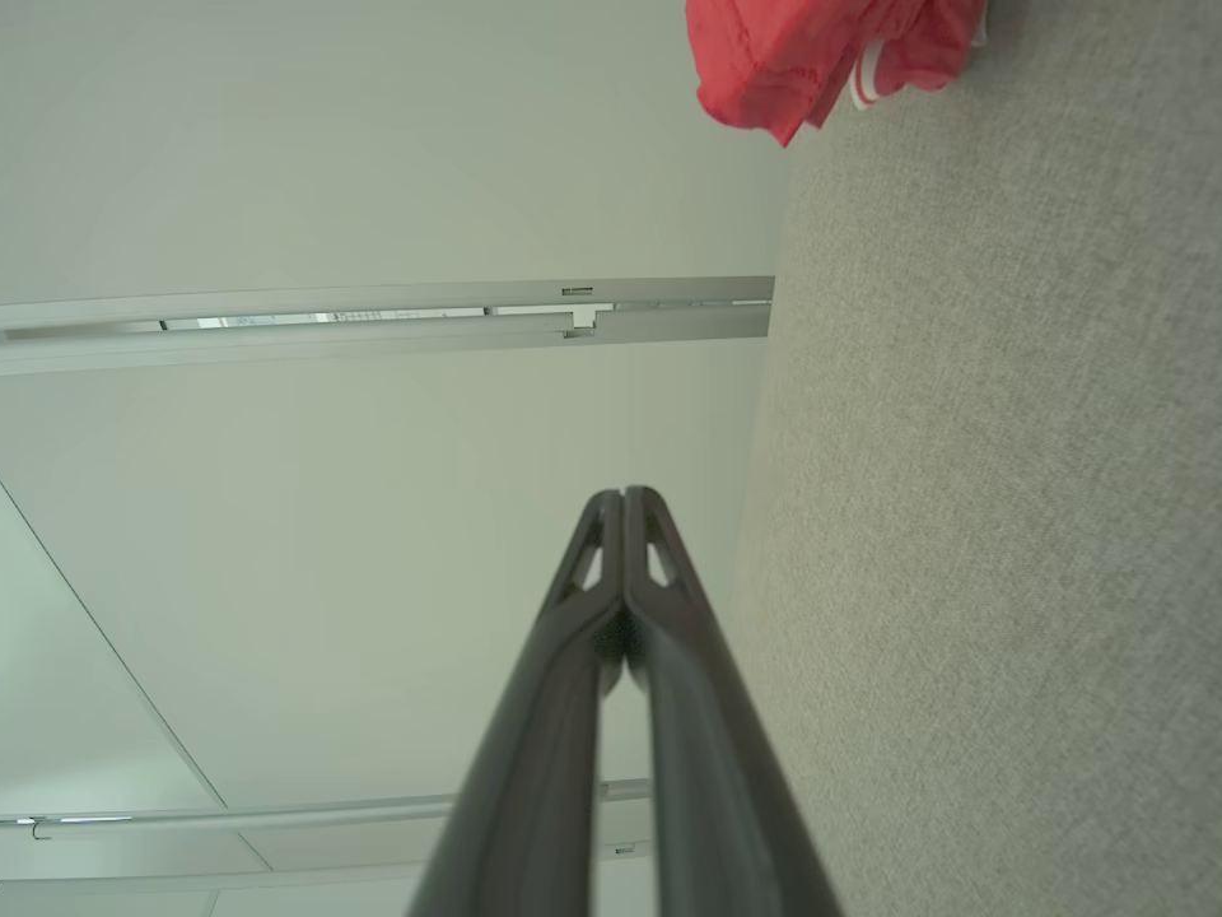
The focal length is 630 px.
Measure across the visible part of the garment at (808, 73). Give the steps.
Real size: about 7.5 cm
Opposite edges: (698, 73), (959, 73)
Apparent size = 959 - 698 = 261 px
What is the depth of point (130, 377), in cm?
66.8
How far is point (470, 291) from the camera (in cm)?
65.3
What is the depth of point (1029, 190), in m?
0.166
